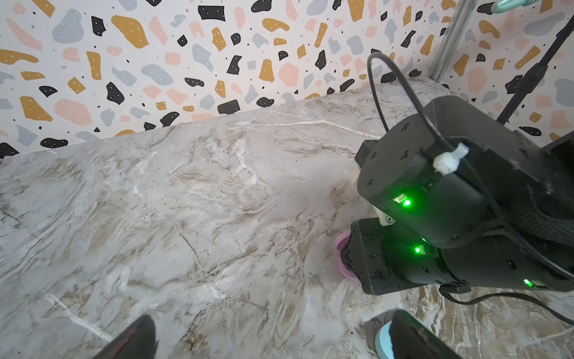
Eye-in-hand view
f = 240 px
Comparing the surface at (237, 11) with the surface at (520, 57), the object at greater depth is the surface at (520, 57).
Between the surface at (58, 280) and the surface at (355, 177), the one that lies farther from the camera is the surface at (355, 177).
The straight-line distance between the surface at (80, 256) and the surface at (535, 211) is 47.9 centimeters.
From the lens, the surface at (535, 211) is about 11.8 centimeters away.
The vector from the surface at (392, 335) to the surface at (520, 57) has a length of 82.3 centimeters.
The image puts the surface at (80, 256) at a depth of 32.7 centimeters.
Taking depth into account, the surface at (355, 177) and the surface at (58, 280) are 48.9 centimeters apart.
